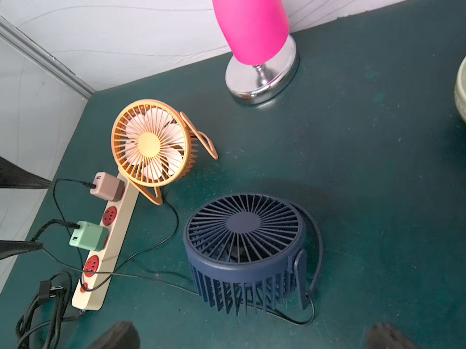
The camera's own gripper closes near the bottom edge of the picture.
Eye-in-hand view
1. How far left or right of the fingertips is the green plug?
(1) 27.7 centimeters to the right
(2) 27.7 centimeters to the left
(2) 27.7 centimeters to the left
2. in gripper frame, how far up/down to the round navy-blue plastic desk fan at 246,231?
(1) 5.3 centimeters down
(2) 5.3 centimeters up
(1) 5.3 centimeters down
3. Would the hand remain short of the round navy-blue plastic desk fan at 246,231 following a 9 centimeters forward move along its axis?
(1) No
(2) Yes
(2) Yes
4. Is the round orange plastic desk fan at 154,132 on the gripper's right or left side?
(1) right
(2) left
(2) left
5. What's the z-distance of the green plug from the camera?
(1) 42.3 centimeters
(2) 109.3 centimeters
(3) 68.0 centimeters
(1) 42.3 centimeters
